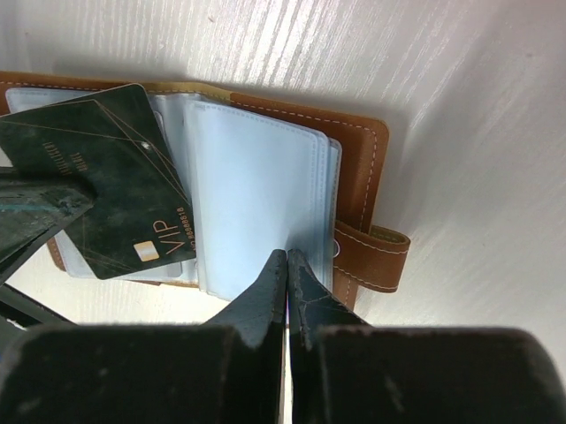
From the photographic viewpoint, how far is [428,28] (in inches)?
4.40

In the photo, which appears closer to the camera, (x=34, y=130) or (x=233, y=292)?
(x=34, y=130)

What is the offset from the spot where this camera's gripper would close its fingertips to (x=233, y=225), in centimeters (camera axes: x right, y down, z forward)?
(-2.1, -1.2, 0.4)

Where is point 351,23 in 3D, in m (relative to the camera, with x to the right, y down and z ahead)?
(0.021, -0.059, 0.118)

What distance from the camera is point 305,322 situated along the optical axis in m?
0.078

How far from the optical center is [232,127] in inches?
5.24

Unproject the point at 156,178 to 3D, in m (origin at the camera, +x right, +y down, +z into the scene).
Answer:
(-0.050, -0.013, 0.153)

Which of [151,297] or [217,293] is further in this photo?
[151,297]

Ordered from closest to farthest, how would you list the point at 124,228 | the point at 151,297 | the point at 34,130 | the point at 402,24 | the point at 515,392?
the point at 515,392 < the point at 402,24 < the point at 34,130 < the point at 124,228 < the point at 151,297

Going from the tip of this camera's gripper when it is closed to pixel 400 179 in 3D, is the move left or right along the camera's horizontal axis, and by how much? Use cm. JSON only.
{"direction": "right", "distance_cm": 4.1}

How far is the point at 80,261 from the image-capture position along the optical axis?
0.176 m

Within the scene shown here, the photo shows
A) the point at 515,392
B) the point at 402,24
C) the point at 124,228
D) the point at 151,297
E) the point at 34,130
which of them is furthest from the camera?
the point at 151,297

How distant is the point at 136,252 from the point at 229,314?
0.333 feet

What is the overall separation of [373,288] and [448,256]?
3.1 cm

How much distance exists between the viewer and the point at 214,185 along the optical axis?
14.7 cm

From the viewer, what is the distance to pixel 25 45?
0.165m

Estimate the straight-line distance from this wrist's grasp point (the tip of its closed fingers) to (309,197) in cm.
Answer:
3.0

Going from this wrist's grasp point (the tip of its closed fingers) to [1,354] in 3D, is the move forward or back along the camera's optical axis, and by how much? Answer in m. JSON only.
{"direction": "forward", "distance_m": 0.170}

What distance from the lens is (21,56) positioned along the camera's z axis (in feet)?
0.551

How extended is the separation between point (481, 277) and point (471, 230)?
2.2cm

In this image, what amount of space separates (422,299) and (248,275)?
74 mm

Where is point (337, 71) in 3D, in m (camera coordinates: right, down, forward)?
(0.018, -0.047, 0.127)

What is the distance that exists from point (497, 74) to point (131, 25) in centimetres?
12.8

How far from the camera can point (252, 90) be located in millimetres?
140

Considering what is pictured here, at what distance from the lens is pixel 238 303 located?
0.091 m

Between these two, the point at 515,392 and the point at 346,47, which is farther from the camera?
the point at 346,47

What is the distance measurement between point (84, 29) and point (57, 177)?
0.194 ft
